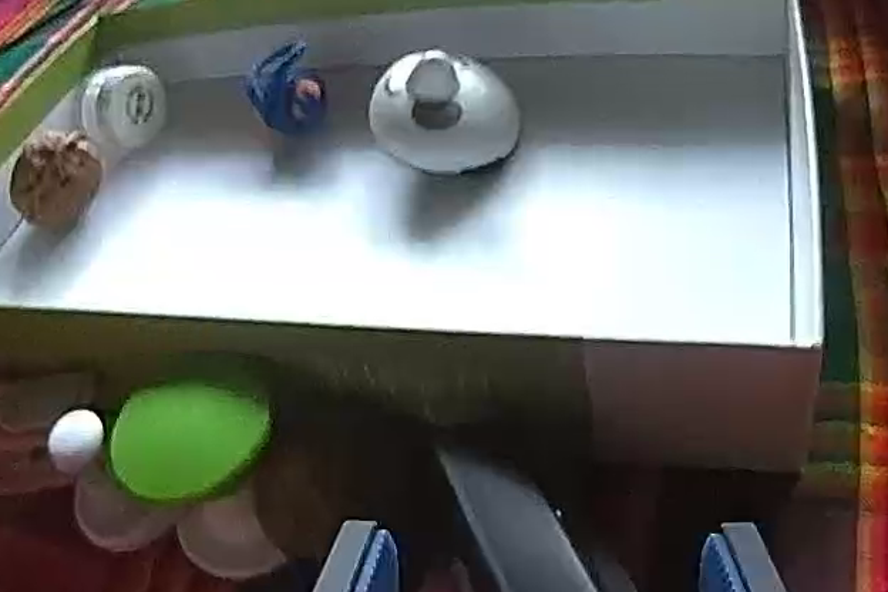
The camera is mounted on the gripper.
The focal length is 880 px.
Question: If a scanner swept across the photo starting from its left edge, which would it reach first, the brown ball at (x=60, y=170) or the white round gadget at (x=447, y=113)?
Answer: the brown ball

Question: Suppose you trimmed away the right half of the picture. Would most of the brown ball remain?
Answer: yes

